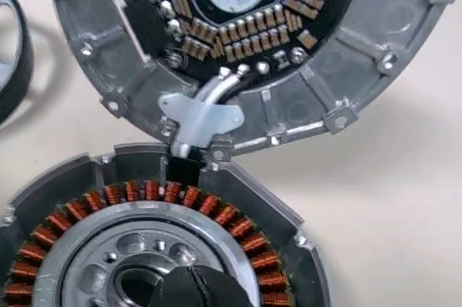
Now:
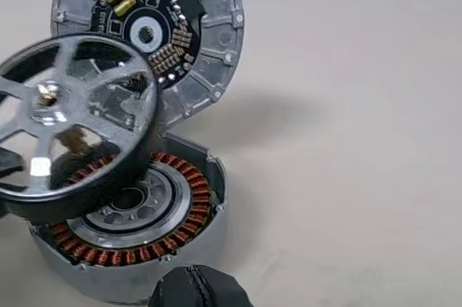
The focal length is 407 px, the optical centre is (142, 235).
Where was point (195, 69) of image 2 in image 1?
[314, 66]
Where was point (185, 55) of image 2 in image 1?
[301, 33]
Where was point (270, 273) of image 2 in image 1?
out of view
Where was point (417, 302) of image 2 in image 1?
out of view
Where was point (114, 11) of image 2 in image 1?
out of view
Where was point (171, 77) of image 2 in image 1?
[262, 67]
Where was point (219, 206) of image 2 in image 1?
out of view
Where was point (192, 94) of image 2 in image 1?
[294, 109]
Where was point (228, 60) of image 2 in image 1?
[386, 65]
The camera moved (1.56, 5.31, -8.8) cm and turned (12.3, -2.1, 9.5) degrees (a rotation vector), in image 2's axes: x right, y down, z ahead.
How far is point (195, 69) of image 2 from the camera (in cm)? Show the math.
In image 1: (314, 66)
Lens distortion: small
Without the rotation = (314, 66) rotated by (-12.3, 2.1, -9.5) degrees = (297, 134)
Disparity in x = 297 - 195 = 102 px
Pixels from centre = 297 - 142 = 155 px
Depth = (focal length * move right - pixels from centre * move ahead) / disparity = (407 * 1.56 - 155 * (-8.8)) / 102 = (634.92 - (-1364)) / 102 = 1998.92 / 102 = 19.6 cm
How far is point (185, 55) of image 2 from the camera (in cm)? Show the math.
In image 1: (301, 33)
Lens distortion: small
Without the rotation = (301, 33) rotated by (-12.3, 2.1, -9.5) degrees = (278, 108)
Disparity in x = 278 - 185 = 93 px
Pixels from centre = 278 - 142 = 136 px
Depth = (focal length * move right - pixels from centre * move ahead) / disparity = (407 * 1.56 - 136 * (-8.8)) / 93 = (634.92 - (-1196.8)) / 93 = 1831.72 / 93 = 19.7 cm
